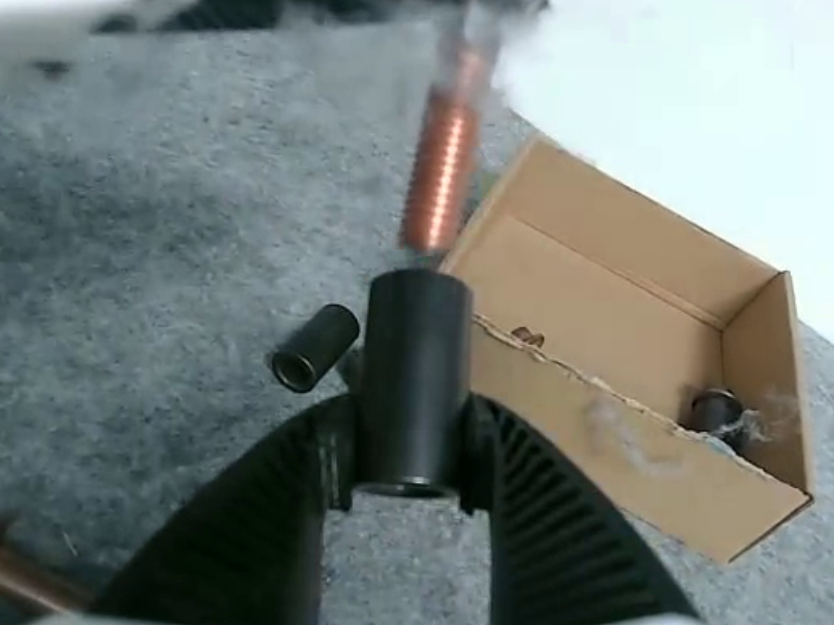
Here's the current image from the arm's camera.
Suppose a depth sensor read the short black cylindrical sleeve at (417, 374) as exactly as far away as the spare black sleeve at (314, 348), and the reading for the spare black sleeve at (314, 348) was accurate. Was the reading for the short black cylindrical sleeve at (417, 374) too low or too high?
Too high
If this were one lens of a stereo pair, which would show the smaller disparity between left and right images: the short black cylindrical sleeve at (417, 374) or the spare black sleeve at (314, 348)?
The spare black sleeve
